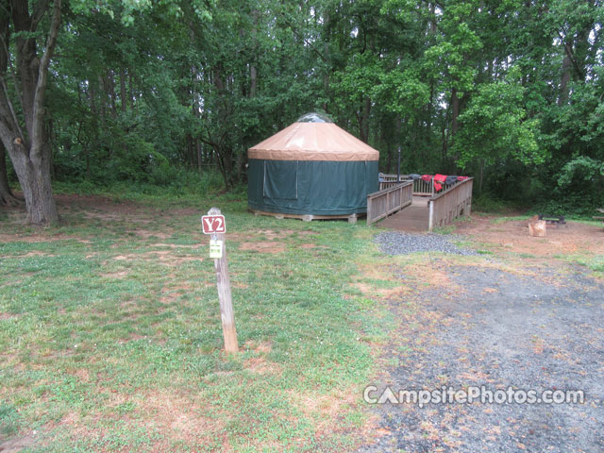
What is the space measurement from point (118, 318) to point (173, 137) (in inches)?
589

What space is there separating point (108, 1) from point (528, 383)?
7000 mm

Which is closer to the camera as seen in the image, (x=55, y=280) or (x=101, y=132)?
(x=55, y=280)

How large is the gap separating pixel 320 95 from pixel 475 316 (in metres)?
11.1

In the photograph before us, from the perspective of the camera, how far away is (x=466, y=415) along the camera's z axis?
2883 mm

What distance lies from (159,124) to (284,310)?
35.5ft

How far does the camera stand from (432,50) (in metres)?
12.0

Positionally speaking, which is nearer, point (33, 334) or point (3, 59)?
point (33, 334)

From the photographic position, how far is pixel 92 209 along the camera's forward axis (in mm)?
11367

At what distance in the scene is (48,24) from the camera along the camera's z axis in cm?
942

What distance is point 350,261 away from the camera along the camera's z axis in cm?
684

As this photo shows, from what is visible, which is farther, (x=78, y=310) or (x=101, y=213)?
(x=101, y=213)

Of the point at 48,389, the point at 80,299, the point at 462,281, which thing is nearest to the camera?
the point at 48,389

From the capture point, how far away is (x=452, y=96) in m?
16.3

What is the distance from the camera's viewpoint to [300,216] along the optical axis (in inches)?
436

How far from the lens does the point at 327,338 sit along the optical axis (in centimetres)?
391

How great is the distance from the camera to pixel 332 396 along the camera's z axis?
3.03 m

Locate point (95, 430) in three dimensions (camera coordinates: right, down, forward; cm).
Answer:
(-125, 124, 259)

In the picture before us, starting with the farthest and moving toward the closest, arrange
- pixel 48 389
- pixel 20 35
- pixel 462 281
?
pixel 20 35
pixel 462 281
pixel 48 389

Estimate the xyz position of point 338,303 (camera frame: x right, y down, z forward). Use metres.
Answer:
(0.41, 0.88, 4.86)

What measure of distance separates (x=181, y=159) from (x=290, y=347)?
18651mm

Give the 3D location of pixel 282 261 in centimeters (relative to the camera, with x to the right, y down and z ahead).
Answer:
(-30, 55, 664)

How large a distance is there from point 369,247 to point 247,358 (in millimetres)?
4817
